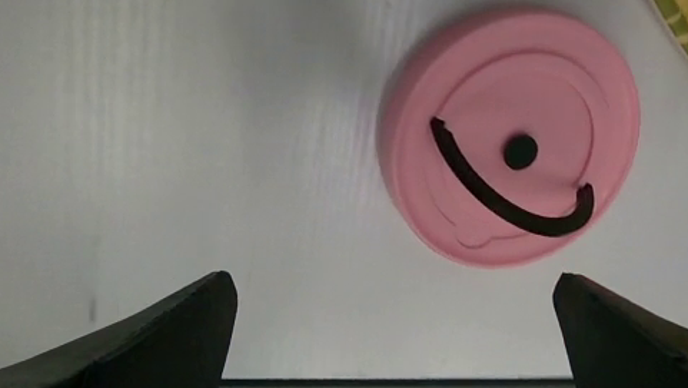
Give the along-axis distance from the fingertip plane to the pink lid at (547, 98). Still 4.6 in.
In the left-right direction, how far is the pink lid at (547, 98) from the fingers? 2.5 in to the right to line up with the pink lid at (547, 98).
